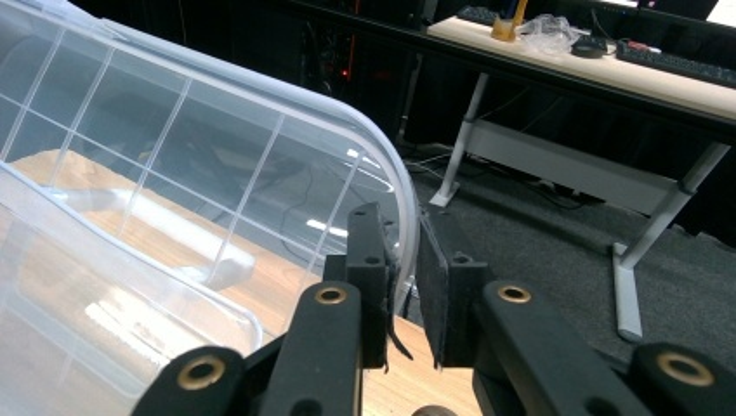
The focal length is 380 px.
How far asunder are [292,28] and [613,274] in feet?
4.92

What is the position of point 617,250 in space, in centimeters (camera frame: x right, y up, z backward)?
(100.7, -16.6, -150.4)

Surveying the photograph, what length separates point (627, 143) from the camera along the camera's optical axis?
1.51 metres

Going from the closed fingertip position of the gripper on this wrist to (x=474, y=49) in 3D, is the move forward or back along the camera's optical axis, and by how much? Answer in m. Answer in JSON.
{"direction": "forward", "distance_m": 0.735}

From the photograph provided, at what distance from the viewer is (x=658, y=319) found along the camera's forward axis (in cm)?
128.8

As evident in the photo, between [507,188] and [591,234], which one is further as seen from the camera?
[507,188]

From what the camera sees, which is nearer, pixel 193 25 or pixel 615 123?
pixel 193 25

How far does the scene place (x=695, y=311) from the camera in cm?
134.8

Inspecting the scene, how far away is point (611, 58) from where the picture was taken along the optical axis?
1021mm

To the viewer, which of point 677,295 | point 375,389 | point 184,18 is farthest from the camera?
point 677,295

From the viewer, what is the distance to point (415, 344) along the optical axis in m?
0.33

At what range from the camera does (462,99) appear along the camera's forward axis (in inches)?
67.95

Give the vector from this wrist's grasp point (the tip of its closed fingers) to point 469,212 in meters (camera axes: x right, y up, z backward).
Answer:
(0.432, -0.005, -1.502)

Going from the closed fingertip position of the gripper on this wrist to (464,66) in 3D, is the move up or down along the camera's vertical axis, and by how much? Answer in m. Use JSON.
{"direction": "up", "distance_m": 0.330}

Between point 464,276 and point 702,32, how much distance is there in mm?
1579

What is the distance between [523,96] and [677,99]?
0.79 meters

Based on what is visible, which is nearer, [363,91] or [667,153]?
[667,153]

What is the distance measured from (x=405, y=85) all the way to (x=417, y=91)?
0.13 meters

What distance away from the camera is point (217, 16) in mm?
1256

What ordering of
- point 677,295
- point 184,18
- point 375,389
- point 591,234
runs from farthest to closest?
point 591,234, point 677,295, point 184,18, point 375,389

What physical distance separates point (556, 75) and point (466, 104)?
960 mm

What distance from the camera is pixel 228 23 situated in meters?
1.30

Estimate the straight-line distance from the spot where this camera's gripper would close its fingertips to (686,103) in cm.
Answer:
94.3

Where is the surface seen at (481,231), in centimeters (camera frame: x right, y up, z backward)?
(46.7, -9.0, -152.8)

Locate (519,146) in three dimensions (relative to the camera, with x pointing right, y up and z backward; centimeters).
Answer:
(58.2, 23.9, -142.7)

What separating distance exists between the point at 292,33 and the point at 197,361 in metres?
1.43

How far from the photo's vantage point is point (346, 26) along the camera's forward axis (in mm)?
969
